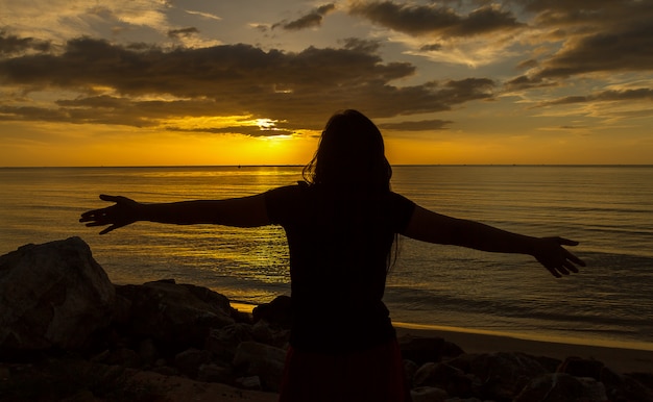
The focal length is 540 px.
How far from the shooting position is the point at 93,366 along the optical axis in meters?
7.01

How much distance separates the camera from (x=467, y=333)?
1341 centimetres

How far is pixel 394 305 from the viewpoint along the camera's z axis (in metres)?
16.5

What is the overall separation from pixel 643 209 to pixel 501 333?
4113 cm

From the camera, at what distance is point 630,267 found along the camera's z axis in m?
22.0

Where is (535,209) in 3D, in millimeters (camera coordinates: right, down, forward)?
(19420, 823, 50031)

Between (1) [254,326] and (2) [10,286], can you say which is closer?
(2) [10,286]

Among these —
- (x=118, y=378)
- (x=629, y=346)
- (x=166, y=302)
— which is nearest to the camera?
(x=118, y=378)

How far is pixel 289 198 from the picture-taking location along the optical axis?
222 centimetres

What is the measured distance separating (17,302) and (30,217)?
39350mm

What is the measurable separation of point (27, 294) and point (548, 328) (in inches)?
479

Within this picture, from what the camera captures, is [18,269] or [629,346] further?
[629,346]

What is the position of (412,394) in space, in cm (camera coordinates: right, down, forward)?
(117, 262, 730)

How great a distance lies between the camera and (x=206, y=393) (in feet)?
22.1

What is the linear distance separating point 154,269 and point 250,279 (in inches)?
186

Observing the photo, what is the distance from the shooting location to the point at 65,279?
26.9 ft

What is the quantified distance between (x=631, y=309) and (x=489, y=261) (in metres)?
8.04

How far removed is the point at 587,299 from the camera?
55.6ft

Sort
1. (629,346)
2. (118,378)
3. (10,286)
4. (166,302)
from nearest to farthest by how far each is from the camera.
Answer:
(118,378) → (10,286) → (166,302) → (629,346)

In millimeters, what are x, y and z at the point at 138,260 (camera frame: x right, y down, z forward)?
(-8381, 2670, 23984)

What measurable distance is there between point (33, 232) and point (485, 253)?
2646 cm

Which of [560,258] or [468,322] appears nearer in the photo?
[560,258]

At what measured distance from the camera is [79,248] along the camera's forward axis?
872 cm
